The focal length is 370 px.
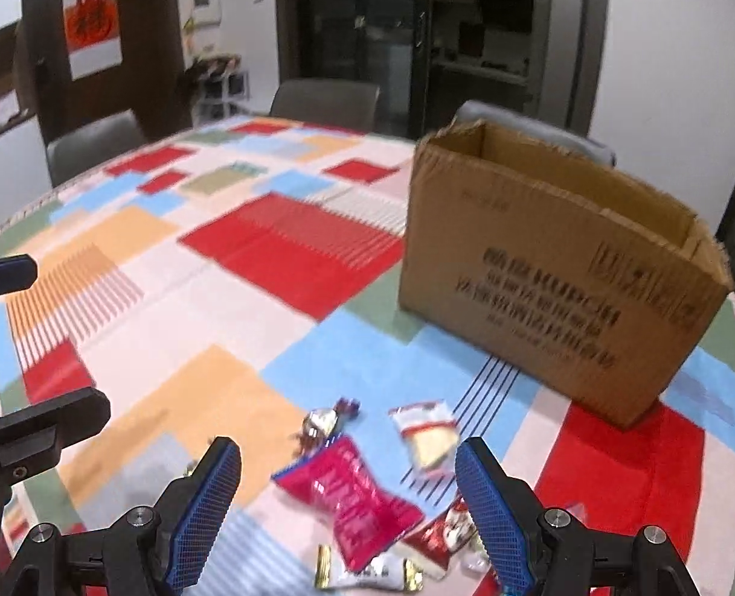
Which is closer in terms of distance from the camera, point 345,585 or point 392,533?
point 345,585

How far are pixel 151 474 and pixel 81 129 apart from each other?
1.31 meters

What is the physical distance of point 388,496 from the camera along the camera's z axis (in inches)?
7.46

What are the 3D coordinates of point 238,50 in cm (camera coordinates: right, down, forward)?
(-74.7, -154.7, 181.6)

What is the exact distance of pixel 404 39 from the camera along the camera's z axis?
141.4cm

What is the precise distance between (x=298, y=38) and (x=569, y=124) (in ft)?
4.78

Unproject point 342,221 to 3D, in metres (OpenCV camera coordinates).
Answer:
(-0.031, -0.097, 0.464)

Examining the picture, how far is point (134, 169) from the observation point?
709mm

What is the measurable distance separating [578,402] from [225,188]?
564 mm

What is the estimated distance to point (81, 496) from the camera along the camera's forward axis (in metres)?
0.18

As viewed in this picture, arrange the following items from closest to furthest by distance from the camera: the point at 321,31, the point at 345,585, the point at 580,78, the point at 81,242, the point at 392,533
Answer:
the point at 345,585 → the point at 392,533 → the point at 81,242 → the point at 580,78 → the point at 321,31

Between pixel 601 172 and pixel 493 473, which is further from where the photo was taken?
pixel 601 172

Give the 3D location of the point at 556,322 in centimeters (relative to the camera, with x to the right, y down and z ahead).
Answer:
(13.3, 1.4, 23.8)

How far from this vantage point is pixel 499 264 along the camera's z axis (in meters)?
0.25

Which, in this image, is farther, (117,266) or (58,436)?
(117,266)

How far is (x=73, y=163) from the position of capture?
0.90m

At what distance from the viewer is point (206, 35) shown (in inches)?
68.90

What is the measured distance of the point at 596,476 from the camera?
0.687ft

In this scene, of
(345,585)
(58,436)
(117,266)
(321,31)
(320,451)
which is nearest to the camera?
(58,436)

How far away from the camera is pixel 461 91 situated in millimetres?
3074

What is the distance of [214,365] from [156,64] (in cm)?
240.7

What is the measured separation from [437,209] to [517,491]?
8.11 inches

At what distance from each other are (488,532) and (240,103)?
7.767 ft
